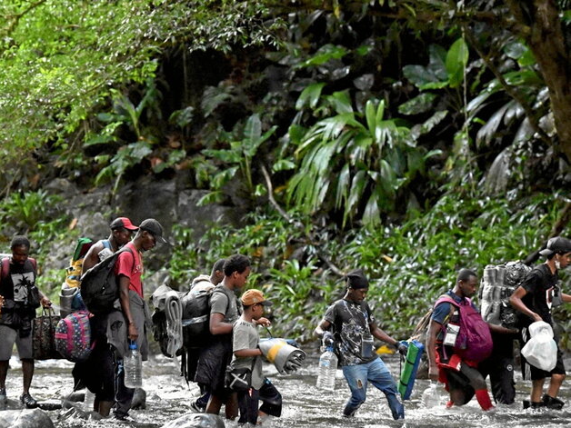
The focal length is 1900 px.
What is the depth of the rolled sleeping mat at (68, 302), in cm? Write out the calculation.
Opposite edges: (70, 287), (62, 317)
Real size ≈ 31.1 cm
Apparent size = √((70 − 62)² + (317 − 287)²) = 31 px
Depth = focal length × real size / apparent size = 1900 × 31.1 / 31 = 1906.1 cm
